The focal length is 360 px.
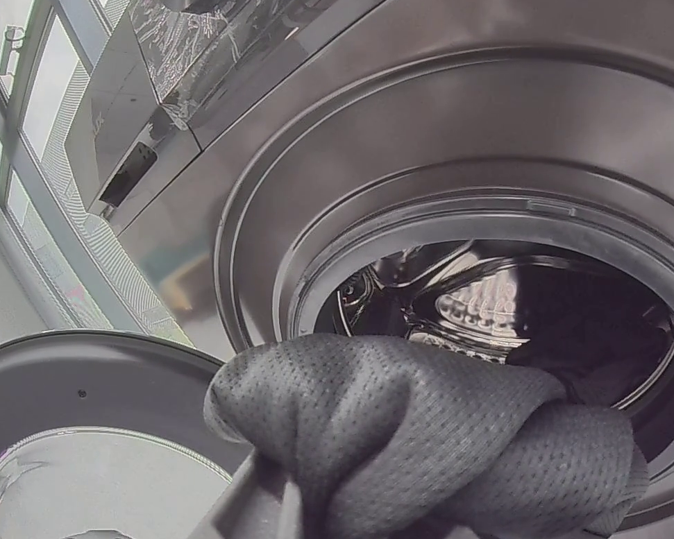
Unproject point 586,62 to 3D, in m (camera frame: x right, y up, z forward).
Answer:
(0.095, 0.075, 0.106)

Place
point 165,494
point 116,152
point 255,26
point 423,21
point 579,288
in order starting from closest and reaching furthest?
1. point 423,21
2. point 255,26
3. point 116,152
4. point 165,494
5. point 579,288

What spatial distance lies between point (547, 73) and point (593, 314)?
15.53 inches

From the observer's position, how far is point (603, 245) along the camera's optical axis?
14.4 cm

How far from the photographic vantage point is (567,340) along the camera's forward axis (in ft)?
1.401

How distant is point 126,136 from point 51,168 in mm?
2444

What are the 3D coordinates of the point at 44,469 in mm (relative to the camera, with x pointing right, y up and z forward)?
(-252, -187, 245)

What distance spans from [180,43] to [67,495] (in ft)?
1.207

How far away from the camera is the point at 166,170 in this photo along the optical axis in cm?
23.8

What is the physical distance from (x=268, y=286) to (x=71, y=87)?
1.853 meters

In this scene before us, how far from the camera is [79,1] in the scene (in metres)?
1.012

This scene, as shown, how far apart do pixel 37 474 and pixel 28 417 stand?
0.053 meters

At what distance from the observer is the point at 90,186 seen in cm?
29.4

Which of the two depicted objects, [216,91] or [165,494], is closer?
[216,91]

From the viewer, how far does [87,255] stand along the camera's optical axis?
2208 mm

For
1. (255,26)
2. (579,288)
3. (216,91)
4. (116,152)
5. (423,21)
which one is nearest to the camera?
(423,21)

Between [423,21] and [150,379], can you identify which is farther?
[150,379]

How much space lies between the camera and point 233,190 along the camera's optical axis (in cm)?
22.4

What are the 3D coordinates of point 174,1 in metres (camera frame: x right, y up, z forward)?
(-0.083, 0.135, 0.142)

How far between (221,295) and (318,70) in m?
0.212

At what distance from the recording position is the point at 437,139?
0.515ft

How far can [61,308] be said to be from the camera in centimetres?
278.0

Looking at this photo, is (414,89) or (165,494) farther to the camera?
(165,494)
